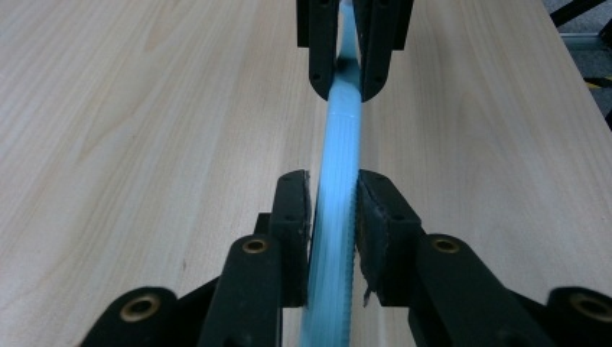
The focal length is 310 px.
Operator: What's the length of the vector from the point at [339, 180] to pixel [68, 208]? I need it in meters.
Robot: 0.136 metres
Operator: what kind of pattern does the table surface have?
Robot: Wood grain
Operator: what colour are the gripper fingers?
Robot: Black
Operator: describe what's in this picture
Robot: A long, thin light blue object is held between black gripper fingers, with another pair of black fingers at its far end, above a pale wood-look table.
